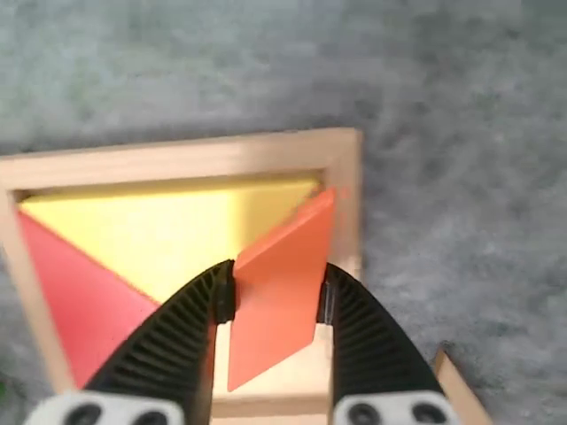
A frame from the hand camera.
<question>Which is the far one, the surface at column 517, row 51 or the surface at column 166, row 262?</question>
<answer>the surface at column 166, row 262</answer>
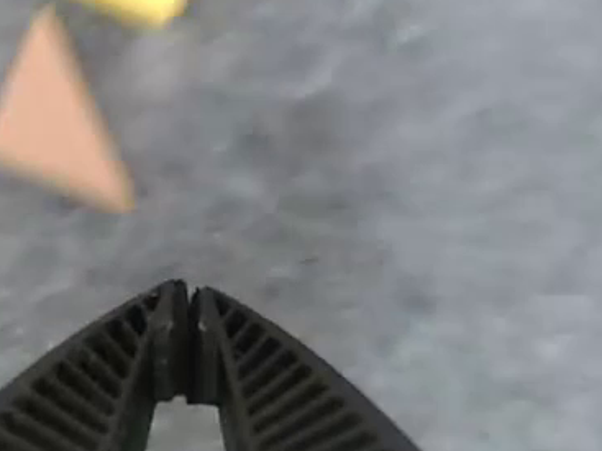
<question>Which is the far one, the surface at column 561, row 92 or the surface at column 282, row 20?</question>
<answer>the surface at column 561, row 92</answer>
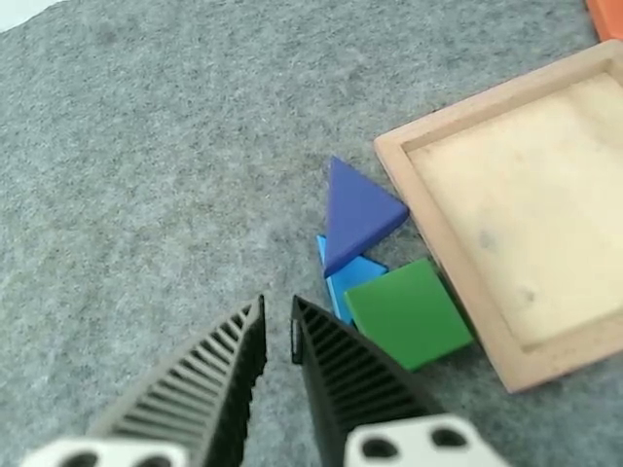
<question>Which is the far one, the surface at column 282, row 354 or the surface at column 519, row 421?</question>
<answer>the surface at column 282, row 354</answer>
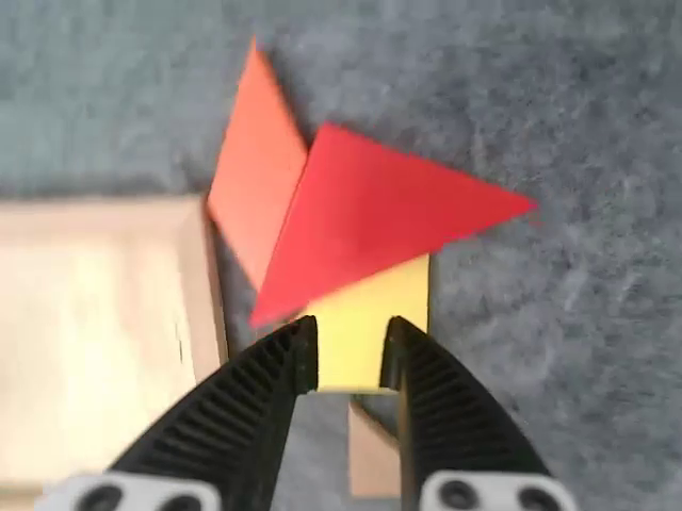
<question>Which is the far one, the surface at column 651, row 450 or the surface at column 410, row 117?</question>
<answer>the surface at column 651, row 450</answer>
